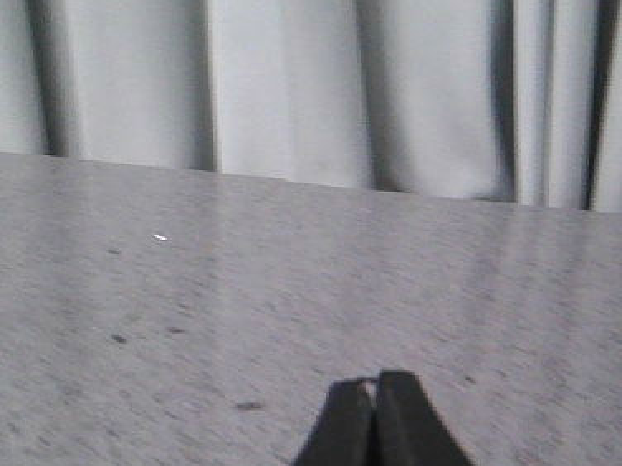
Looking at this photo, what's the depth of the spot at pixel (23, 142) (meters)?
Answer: About 0.718 meters.
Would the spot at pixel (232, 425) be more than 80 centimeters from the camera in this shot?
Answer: No.
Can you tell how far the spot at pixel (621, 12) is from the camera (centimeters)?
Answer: Around 56.4 centimeters.
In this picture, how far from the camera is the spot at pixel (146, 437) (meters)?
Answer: Roughly 0.341 meters.
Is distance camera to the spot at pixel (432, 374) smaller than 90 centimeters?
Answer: Yes.
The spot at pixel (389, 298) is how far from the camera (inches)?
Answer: The depth is 18.1 inches.
